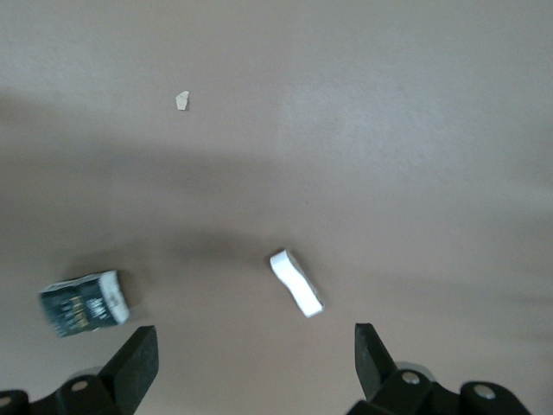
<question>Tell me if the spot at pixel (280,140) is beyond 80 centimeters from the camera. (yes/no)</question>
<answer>no</answer>
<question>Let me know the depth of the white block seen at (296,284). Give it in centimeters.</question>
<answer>32.8 centimeters</answer>
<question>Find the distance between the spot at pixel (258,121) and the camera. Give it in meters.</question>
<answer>0.313 meters</answer>
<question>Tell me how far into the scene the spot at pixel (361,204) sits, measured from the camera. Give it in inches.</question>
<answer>12.8 inches</answer>
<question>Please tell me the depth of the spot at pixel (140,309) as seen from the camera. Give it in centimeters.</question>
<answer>35.7 centimeters</answer>
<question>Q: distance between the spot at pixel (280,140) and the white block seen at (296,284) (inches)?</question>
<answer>5.5 inches</answer>
